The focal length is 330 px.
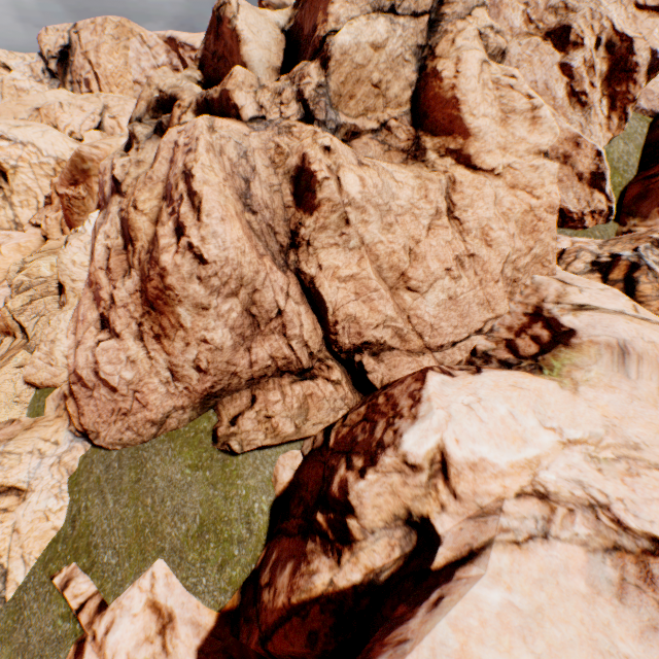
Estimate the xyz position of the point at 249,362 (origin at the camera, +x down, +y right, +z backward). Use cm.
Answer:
(72, -172, -712)

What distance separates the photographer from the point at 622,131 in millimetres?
9430

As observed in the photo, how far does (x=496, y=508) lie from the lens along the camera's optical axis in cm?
452

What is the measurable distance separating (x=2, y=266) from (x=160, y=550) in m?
34.5

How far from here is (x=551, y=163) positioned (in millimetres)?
7234

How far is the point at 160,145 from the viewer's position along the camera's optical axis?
809cm

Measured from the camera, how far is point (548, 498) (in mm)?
4547

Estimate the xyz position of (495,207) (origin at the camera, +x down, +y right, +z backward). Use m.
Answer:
(-2.70, 3.68, -7.30)

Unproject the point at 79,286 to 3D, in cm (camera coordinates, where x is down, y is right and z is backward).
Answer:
(-128, -747, -986)

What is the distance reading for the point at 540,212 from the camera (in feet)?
24.0

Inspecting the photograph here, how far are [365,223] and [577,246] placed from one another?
5548mm

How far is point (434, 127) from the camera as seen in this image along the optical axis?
7.60 m

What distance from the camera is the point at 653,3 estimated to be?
8586 mm

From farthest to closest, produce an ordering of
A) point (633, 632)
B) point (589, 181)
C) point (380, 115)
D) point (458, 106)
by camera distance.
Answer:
1. point (589, 181)
2. point (380, 115)
3. point (458, 106)
4. point (633, 632)

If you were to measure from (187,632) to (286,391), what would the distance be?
14.4 ft

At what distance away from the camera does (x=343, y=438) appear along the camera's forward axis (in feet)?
20.4

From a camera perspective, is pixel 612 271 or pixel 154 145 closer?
pixel 612 271

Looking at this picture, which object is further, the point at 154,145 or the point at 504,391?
the point at 154,145

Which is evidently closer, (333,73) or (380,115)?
(333,73)

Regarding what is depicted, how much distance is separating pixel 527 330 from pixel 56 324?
12265 millimetres

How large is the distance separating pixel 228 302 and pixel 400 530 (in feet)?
16.2

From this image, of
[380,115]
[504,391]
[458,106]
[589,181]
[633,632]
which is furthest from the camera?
[589,181]

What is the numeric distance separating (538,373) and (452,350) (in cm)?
170
